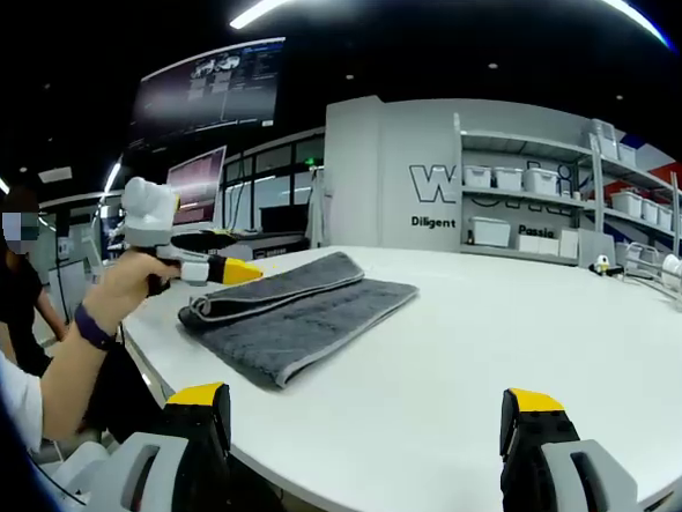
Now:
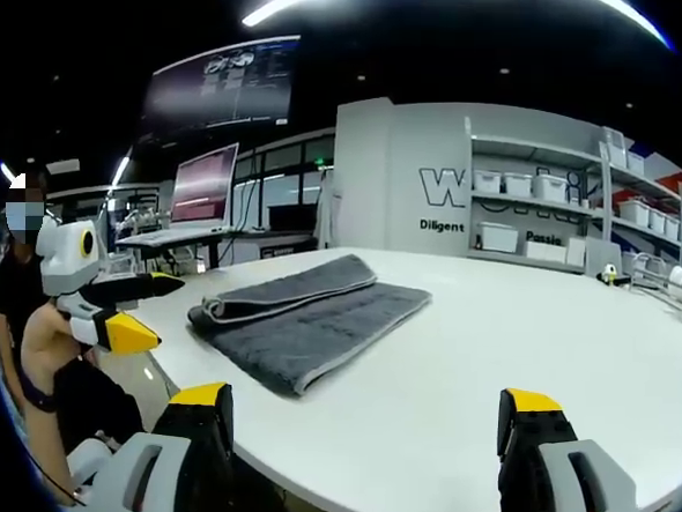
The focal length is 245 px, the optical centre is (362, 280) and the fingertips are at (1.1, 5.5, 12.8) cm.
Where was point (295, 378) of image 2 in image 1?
[276, 371]
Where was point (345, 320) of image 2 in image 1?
[330, 316]
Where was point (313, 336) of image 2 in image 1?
[298, 332]
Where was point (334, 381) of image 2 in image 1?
[317, 374]
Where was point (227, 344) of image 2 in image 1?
[213, 342]
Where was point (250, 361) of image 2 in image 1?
[235, 356]
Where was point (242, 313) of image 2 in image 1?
[229, 311]
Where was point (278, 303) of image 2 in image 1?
[263, 301]
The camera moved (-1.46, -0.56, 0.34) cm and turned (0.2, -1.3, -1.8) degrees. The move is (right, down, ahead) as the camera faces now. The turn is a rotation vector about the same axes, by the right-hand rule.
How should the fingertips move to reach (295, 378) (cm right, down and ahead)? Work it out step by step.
Same point in image 1: (276, 371)
Lens distortion: too large to triangulate
Depth by eye: about 18.4 cm
Right of the camera: about -5.4 cm
Down from the camera: about 8.1 cm
Offset = (right, down, depth) - fingertips = (-5.4, 8.1, 18.4) - (1.1, 5.5, 12.8) = (-6.5, 2.6, 5.6) cm
Between the fingers? no
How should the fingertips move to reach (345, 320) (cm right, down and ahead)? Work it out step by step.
Same point in image 1: (330, 316)
Lens distortion: small
Corrected for the turn = (330, 316) rotated by (-0.2, 1.3, 1.8) degrees = (334, 316)
Parallax in x = 334 - 345 = -11 px
Pixels from centre = 334 - 362 = -28 px
Depth = (focal length * move right - pixels from centre * move ahead) / parallax = (245 * (-1.46) - (-28) * 0.34) / (-11) = (-357.7 - (-9.52)) / (-11) = -348.18 / (-11) = 31.7 cm
Right of the camera = (x - centre x) * depth / focal length = (345 - 362) * 31.7 / 245 = -2.2 cm
Down from the camera = (y - centre y) * depth / focal length = (320 - 280) * 31.7 / 245 = 5.2 cm
Offset = (right, down, depth) - fingertips = (-2.2, 5.2, 31.7) - (1.1, 5.5, 12.8) = (-3.3, -0.3, 18.9) cm
Between the fingers? no
